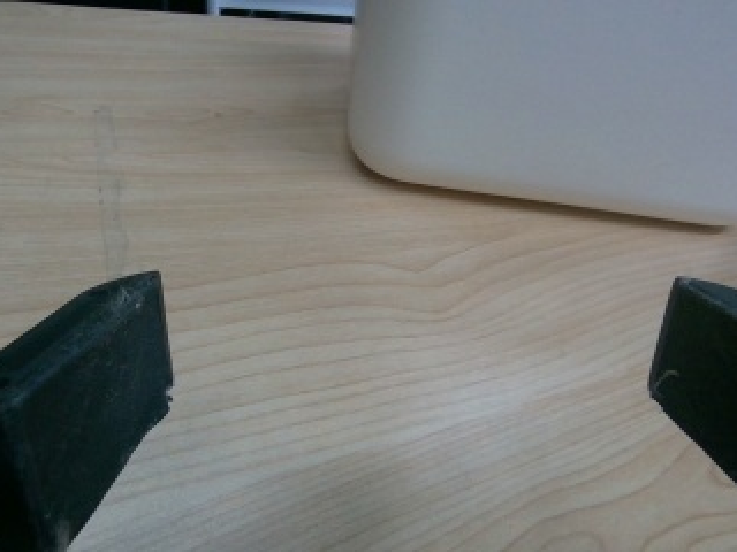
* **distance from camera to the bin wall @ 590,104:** 22.5 centimeters
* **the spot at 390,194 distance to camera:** 26.3 centimeters
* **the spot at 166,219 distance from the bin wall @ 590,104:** 19.5 centimeters
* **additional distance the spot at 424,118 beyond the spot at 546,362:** 3.9 centimeters
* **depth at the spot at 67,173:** 22.9 centimeters
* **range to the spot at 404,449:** 15.3 centimeters
